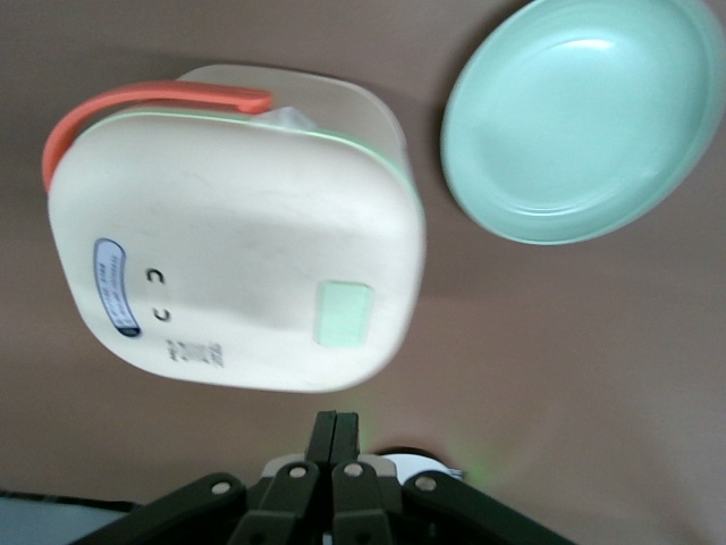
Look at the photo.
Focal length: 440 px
(1) Which is closer to where the photo was taken from, the surface at <331, 477> or the button at pixel <345, 312>?
Solution: surface at <331, 477>
(2) Tell me how far into the scene the cooker at pixel <227, 239> sits, measured from the camera. [cm] No need to be exact.
Solution: 20
(3) Camera-to-surface at <235, 365> range? [cm] No need to be exact.
Solution: 25
(4) Which is further off, the surface at <270, 144> or the surface at <630, 399>?
Solution: surface at <630, 399>
(5) Tell me the distance from the viewpoint to the surface at <3, 394>. [cm] No need to be exact.
Solution: 56
